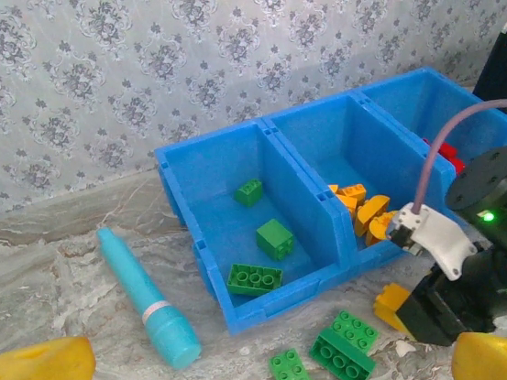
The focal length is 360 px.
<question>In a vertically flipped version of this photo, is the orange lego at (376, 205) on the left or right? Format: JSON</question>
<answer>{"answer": "right"}</answer>
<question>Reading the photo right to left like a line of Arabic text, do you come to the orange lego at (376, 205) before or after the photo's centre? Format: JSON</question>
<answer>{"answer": "before"}</answer>
